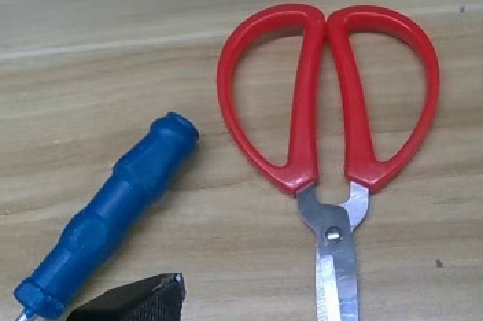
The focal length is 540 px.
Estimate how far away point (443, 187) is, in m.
0.21
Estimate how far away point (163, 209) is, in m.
0.21
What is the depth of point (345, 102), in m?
0.22
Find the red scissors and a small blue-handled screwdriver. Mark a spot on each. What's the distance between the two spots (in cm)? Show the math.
Red scissors: pixel (332, 224), depth ≈ 20.5 cm
Small blue-handled screwdriver: pixel (140, 176), depth ≈ 20.3 cm
Gap across the image ≈ 7.5 cm
Depth gap = 20.5 − 20.3 = 0.2 cm
Total distance = √(gap across the image² + depth gap²) = √(7.5² + 0.2²) = 7.5 cm
